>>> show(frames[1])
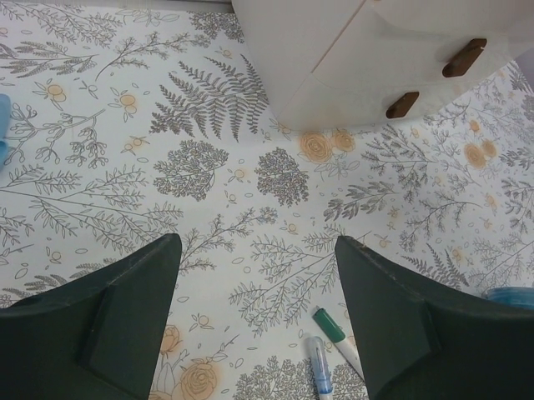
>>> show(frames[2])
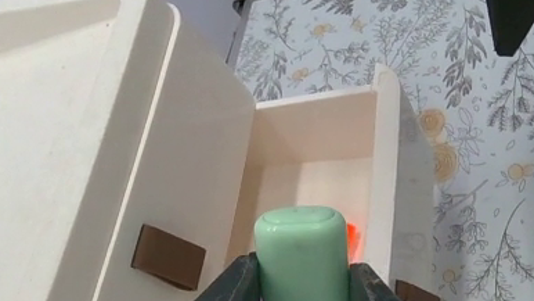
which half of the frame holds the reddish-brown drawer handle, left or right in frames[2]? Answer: left
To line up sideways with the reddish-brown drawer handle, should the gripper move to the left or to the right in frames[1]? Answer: right
